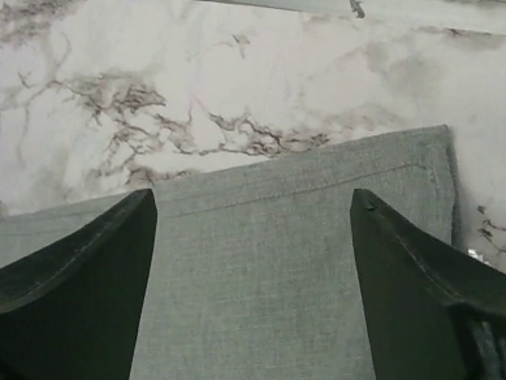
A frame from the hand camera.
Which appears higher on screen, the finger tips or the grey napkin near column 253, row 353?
the finger tips

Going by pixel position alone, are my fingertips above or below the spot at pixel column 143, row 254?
above

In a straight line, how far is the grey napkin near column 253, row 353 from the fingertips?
14.9 centimeters

